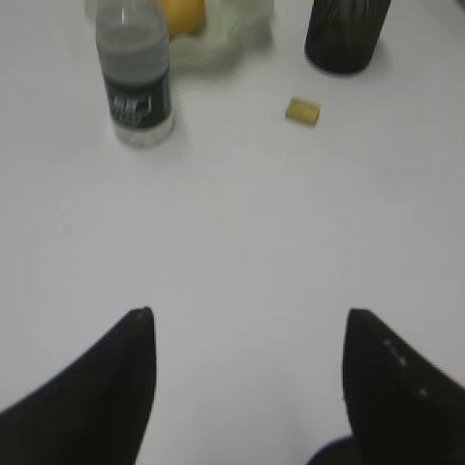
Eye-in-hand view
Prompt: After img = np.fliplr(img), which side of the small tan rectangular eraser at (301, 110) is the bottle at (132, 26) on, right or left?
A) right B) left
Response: A)

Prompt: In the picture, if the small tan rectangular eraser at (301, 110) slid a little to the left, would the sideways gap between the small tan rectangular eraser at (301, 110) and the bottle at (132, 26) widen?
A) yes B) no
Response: B)

